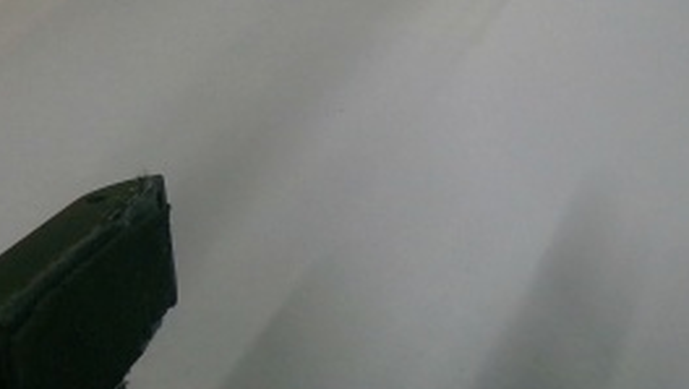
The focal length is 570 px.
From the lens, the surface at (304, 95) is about 16 cm away.
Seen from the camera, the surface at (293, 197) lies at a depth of 14 cm.
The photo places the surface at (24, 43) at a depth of 16 cm.
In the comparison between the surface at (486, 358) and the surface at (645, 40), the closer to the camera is the surface at (486, 358).
